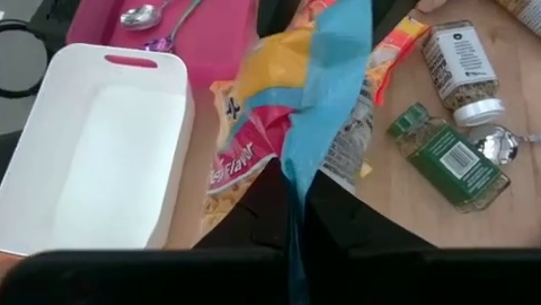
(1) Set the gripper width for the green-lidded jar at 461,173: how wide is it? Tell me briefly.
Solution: The span of the green-lidded jar at 461,173 from edge to edge is 5.0 centimeters.
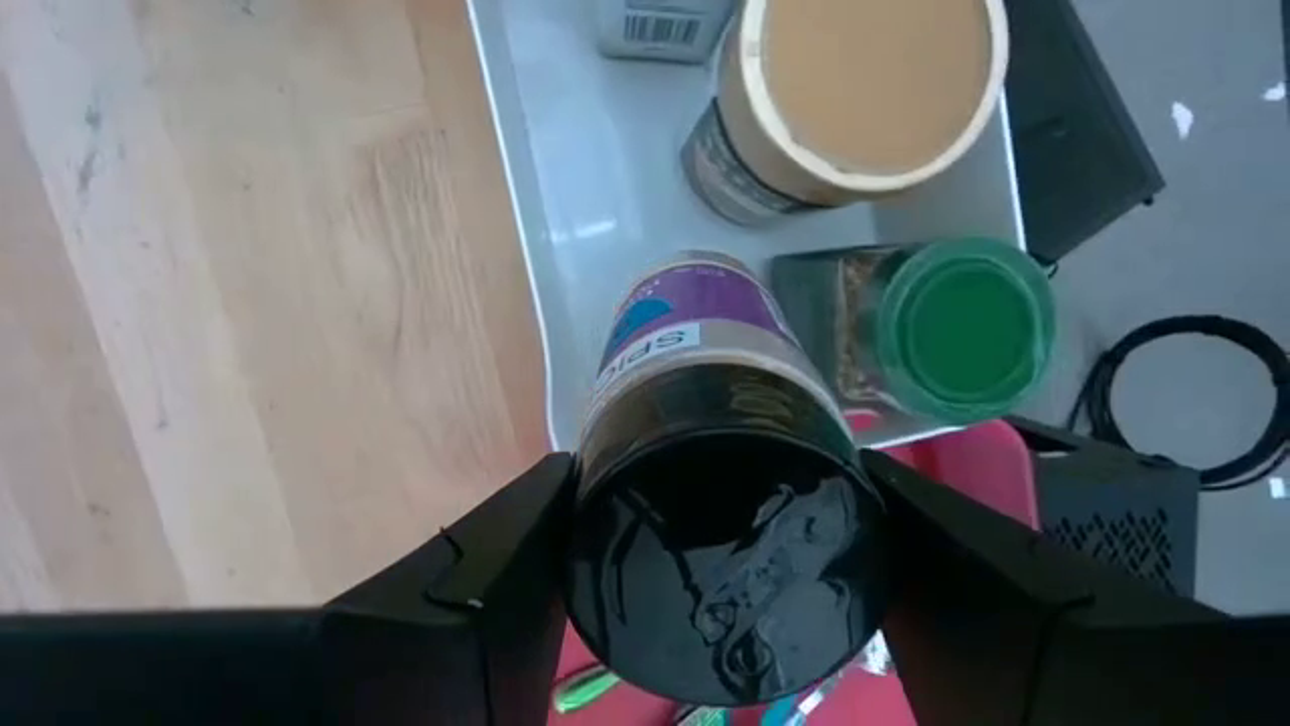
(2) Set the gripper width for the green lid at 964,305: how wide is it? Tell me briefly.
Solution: The span of the green lid at 964,305 from edge to edge is 4.2 centimeters.
